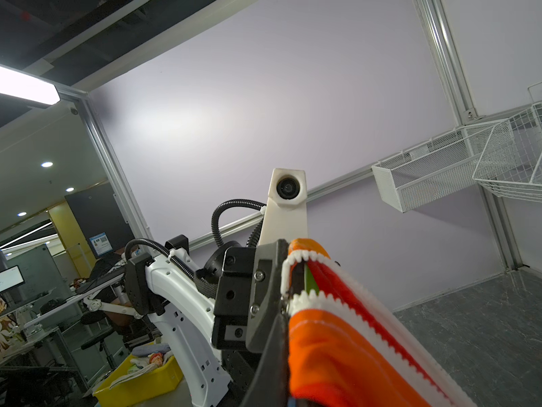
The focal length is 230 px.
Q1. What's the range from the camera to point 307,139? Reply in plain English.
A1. The camera is separated from point 307,139 by 66.0cm.

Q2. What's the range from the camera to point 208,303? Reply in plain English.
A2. The camera is separated from point 208,303 by 34.4cm.

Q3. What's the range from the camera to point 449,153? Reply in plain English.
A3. The camera is separated from point 449,153 by 58.3cm.

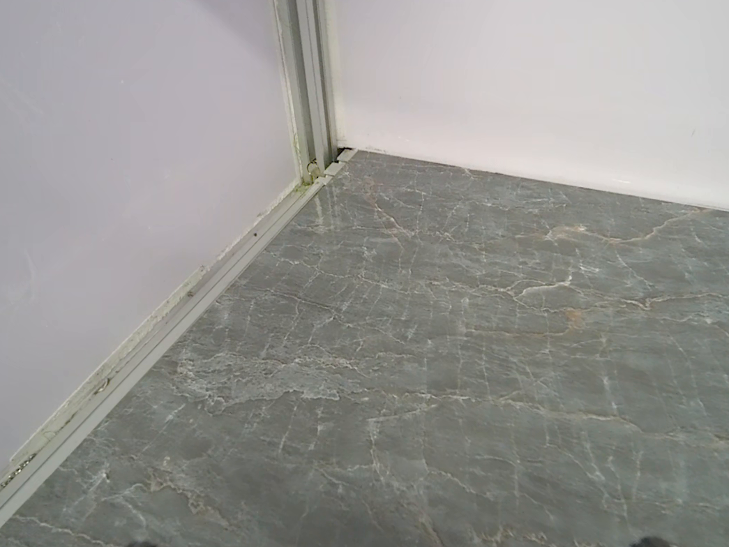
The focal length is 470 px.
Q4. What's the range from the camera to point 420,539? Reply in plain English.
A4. The camera is separated from point 420,539 by 19.1cm.

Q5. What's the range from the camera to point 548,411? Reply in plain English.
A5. The camera is separated from point 548,411 by 23.2cm.

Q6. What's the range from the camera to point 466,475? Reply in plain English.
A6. The camera is separated from point 466,475 by 21.0cm.

